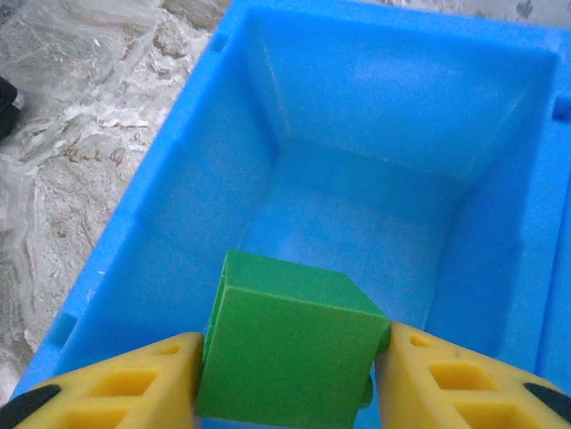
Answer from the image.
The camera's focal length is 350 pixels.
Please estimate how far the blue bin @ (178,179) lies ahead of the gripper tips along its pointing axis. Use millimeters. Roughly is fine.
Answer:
76 mm
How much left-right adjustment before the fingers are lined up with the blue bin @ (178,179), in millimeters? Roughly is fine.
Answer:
48 mm to the left
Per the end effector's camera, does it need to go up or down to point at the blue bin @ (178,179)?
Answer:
up
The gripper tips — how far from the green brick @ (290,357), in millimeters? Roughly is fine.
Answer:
16 mm
